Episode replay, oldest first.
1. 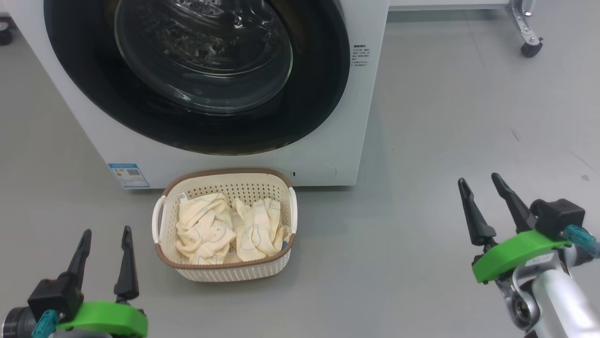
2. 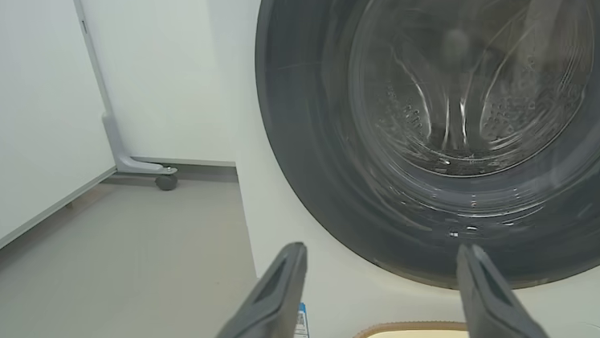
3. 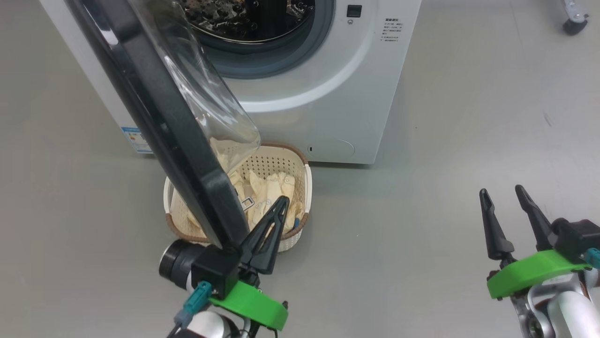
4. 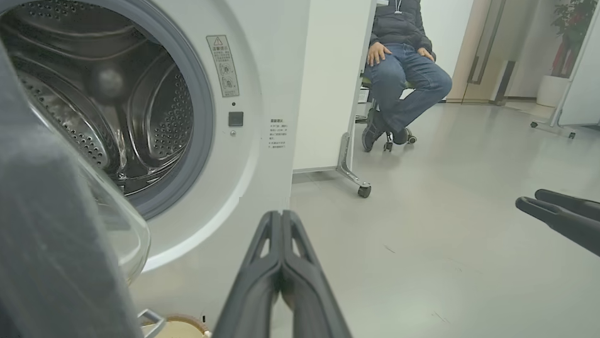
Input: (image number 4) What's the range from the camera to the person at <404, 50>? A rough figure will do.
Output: approx. 184 centimeters
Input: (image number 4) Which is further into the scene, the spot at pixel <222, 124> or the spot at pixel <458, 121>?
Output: the spot at pixel <458, 121>
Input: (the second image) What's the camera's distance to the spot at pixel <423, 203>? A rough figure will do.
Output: approx. 47 centimeters
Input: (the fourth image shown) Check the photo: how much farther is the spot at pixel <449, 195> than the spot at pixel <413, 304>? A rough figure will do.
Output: approx. 62 centimeters
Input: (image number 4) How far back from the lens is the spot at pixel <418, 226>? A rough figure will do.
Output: approx. 112 centimeters
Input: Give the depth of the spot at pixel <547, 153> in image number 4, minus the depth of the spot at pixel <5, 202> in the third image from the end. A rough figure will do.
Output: 116 centimeters
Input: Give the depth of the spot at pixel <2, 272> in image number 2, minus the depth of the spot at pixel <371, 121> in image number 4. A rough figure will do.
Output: -87 centimeters
